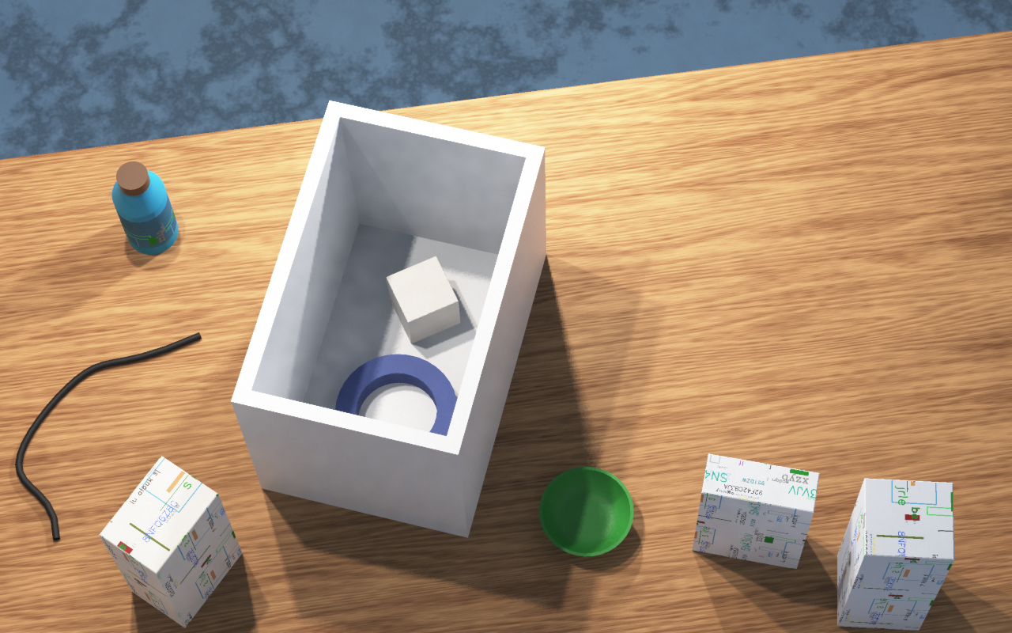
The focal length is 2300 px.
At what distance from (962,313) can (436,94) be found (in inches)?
46.41

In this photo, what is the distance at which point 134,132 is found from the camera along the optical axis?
3.205 m

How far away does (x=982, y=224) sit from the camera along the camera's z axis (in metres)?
2.253

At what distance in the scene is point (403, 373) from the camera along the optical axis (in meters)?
2.174

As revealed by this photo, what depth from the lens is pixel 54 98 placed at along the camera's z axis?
3230mm

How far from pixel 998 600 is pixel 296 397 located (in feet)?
2.207

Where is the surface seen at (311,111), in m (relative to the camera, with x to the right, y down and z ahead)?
(-0.272, -0.285, 3.212)

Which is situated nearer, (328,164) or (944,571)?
(944,571)

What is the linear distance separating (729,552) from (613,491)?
121mm

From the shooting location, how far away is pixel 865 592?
78.52 inches

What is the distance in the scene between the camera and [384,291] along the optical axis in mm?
2235

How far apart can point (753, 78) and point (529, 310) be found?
34.4 cm

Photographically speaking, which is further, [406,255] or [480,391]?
[406,255]

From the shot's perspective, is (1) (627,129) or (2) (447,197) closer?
(2) (447,197)

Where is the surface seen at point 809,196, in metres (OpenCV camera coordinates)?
(0.299, -0.118, 2.270)

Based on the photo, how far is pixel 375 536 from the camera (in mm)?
2138

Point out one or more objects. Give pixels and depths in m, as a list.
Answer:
- bottle (144, 209): 2.180 m
- bowl (586, 511): 2.139 m

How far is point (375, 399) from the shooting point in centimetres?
219.0
